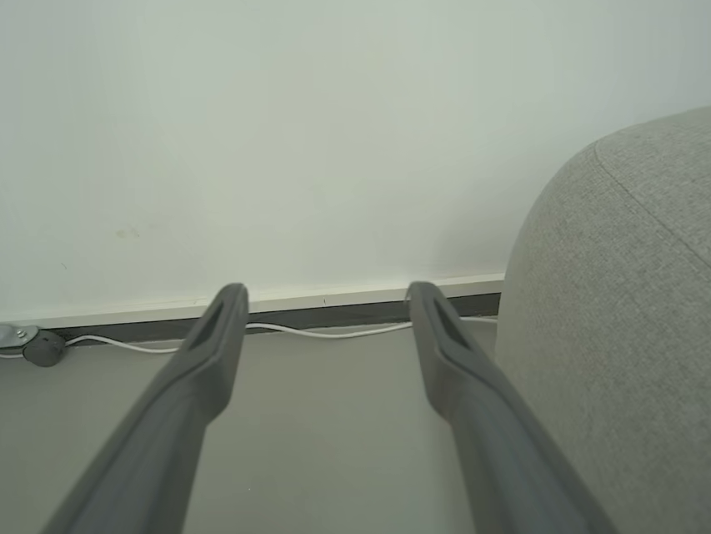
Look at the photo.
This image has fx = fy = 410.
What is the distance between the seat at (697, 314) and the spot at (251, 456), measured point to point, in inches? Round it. Best guess: 16 in.
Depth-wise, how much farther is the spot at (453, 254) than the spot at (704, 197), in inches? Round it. by 13 in
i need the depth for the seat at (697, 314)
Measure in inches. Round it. Close to 7 in.
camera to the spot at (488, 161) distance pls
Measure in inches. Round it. The camera is 18 in from the spot at (488, 161).
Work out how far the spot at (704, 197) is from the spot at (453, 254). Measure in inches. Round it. That's roughly 13 in.
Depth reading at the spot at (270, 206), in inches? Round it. It's 19 in away.
